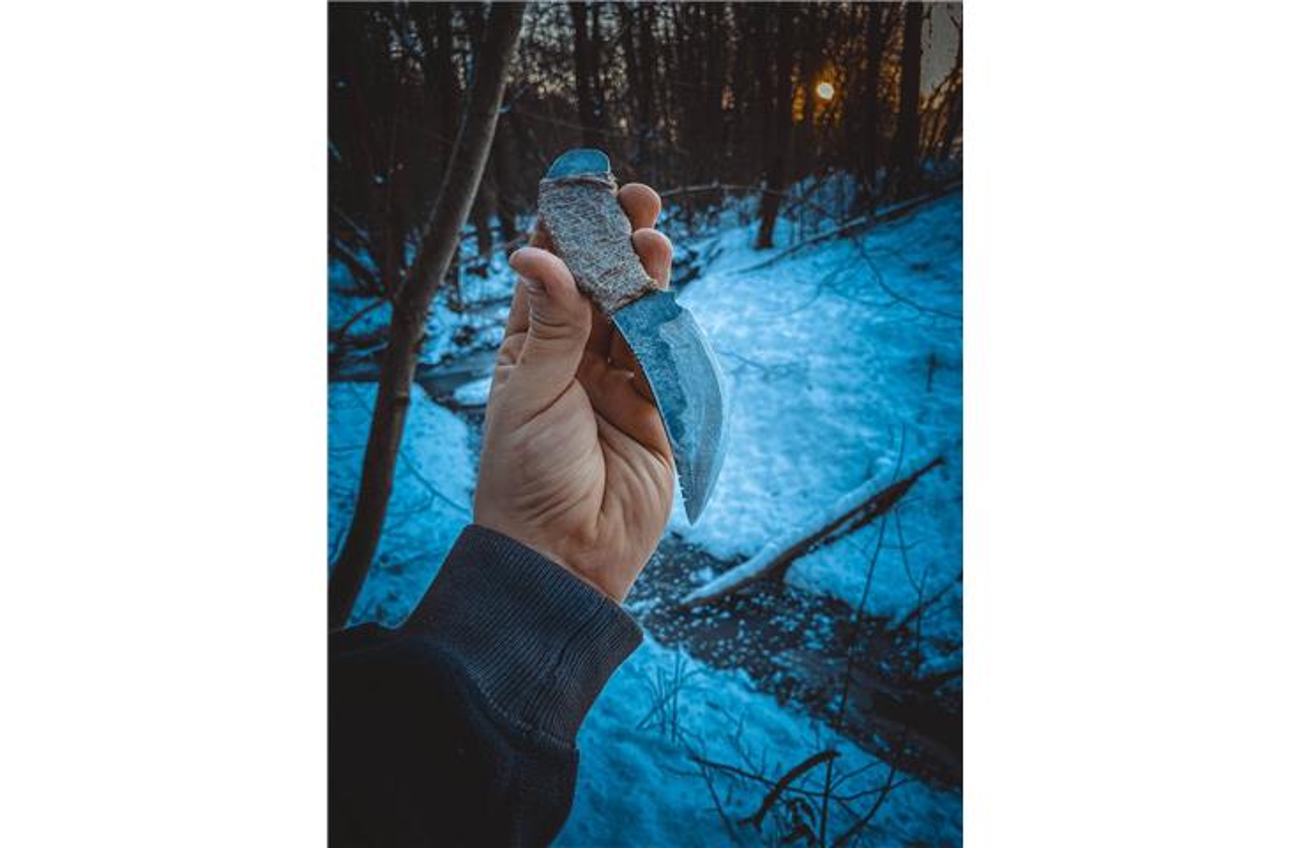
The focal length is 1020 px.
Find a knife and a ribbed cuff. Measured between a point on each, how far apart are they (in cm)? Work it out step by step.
Knife: at (640, 315), depth: about 49.8 cm
Ribbed cuff: at (525, 631), depth: about 47.2 cm
Offset in the image plane: about 15.9 cm
Depth offset = 49.8 - 47.2 = 2.6 cm
Distance = sqrt(offset in the image plane^2 + depth offset^2) = sqrt(15.9^2 + 2.6^2) = 16.1 cm
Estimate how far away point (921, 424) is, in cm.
57.4
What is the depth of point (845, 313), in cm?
59.2
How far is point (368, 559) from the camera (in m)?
0.60
